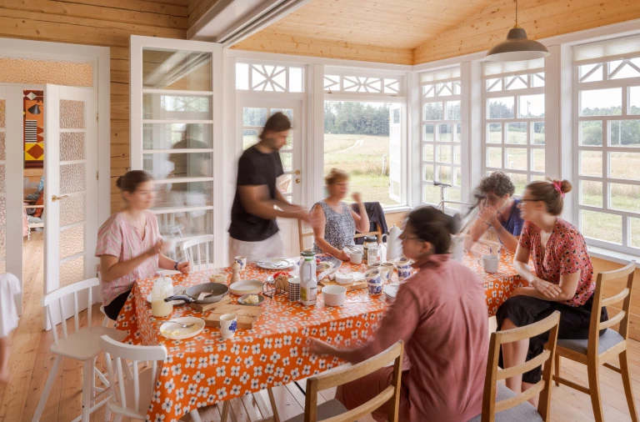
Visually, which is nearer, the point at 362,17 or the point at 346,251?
the point at 346,251

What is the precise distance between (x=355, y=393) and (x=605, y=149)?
131 inches

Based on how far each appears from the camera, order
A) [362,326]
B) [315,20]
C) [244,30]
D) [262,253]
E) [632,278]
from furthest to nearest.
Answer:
[315,20]
[244,30]
[262,253]
[632,278]
[362,326]

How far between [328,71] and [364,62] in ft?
1.40

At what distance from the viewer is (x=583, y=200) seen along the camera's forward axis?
4.28 meters

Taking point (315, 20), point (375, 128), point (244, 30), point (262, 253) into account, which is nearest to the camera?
point (262, 253)

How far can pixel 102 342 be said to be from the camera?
5.68ft

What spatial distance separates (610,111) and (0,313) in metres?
4.32

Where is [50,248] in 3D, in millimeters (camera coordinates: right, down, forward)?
(-2113, 297, 3830)

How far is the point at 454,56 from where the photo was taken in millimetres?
5320

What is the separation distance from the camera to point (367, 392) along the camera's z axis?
5.99ft

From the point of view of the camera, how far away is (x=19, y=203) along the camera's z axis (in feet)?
13.4

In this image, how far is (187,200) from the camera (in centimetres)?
441

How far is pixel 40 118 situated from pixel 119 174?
575 centimetres

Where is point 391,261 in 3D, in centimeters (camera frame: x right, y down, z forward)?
(41, 29, 284)

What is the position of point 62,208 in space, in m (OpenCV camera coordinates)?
(-2.11, -0.02, 4.02)

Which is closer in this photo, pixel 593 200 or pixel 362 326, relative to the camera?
pixel 362 326

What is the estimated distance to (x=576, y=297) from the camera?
2.42 m

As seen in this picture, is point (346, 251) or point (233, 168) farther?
point (233, 168)

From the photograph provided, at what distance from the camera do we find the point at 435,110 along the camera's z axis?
588 cm

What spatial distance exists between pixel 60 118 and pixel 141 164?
0.71 meters

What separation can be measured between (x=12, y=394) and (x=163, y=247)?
1386mm

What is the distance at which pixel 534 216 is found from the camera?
2469 mm
